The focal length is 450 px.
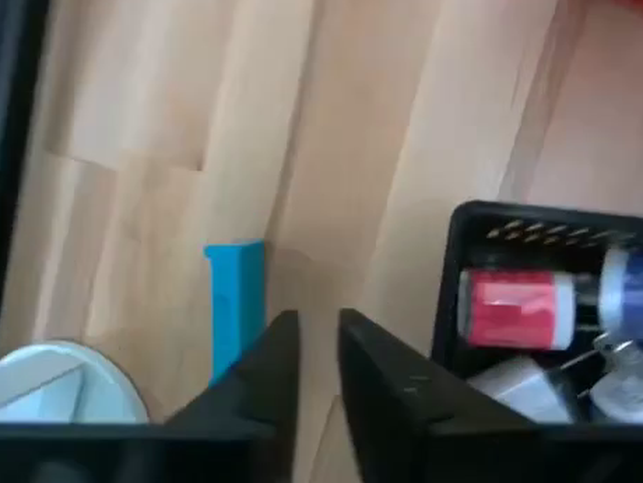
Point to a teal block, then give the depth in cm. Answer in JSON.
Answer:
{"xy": [235, 297], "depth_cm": 18.4}

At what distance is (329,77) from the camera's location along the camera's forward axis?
0.676 feet

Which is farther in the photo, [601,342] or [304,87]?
[304,87]

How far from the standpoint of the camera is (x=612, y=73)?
0.19 m

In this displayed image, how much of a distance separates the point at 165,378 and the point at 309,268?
94 millimetres

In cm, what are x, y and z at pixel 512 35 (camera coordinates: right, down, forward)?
(7.9, -8.5, 19.6)

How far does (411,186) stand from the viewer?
0.669 ft

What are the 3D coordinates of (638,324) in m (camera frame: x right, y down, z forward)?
(0.109, 0.029, 0.165)

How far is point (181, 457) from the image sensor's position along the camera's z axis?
0.03m

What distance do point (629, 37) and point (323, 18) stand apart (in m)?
0.12

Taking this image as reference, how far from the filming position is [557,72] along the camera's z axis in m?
0.20

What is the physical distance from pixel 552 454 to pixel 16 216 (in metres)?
0.27

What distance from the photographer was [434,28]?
200mm

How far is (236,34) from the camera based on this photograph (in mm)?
210

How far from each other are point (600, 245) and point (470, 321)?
5.5 centimetres

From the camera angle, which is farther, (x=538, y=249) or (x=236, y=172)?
(x=236, y=172)

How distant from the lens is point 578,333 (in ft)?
0.60

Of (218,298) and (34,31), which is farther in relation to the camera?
(34,31)
